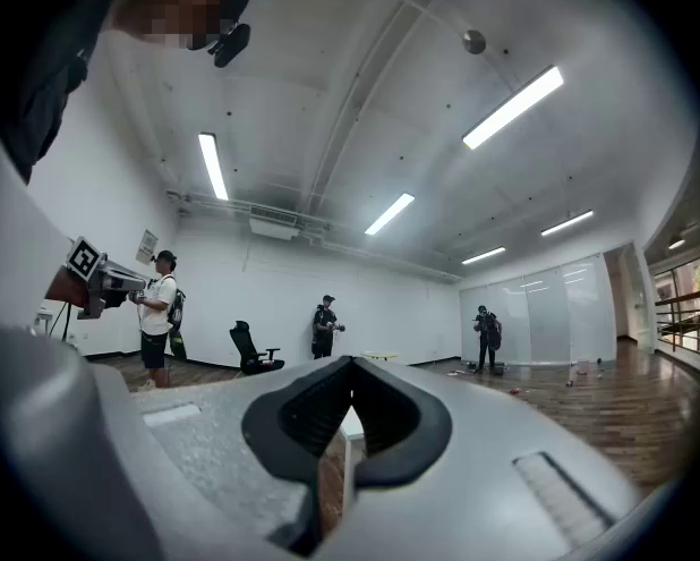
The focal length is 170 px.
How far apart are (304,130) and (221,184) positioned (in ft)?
4.301

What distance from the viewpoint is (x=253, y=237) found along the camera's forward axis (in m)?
3.274

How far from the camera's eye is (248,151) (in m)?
1.923

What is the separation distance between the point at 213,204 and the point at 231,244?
0.864 meters

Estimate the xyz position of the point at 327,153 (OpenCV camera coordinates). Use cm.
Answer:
(-31.1, -177.0, 206.6)

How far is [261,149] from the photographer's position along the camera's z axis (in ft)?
6.291

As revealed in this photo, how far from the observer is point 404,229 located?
161.29 inches

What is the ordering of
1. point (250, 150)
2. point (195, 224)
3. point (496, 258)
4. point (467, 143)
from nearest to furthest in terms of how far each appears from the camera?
point (467, 143) < point (250, 150) < point (195, 224) < point (496, 258)

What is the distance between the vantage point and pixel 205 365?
2.480 meters

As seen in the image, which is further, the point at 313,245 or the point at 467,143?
the point at 313,245

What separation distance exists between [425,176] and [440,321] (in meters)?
3.716

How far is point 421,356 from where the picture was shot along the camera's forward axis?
13.268ft

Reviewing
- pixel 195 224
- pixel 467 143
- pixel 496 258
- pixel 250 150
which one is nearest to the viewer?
pixel 467 143

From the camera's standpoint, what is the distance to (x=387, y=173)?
252.4 cm

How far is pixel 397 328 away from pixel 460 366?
185.1 cm

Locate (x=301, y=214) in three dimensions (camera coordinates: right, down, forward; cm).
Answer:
(-81.7, -111.4, 275.1)

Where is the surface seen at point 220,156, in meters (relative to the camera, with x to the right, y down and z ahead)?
(-1.996, -1.892, 1.927)

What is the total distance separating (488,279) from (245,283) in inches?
232.68

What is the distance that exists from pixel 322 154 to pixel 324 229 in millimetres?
1397

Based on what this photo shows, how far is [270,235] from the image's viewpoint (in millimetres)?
3181

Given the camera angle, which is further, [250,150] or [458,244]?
[458,244]

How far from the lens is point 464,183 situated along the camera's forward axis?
2438 millimetres

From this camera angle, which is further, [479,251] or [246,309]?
[479,251]
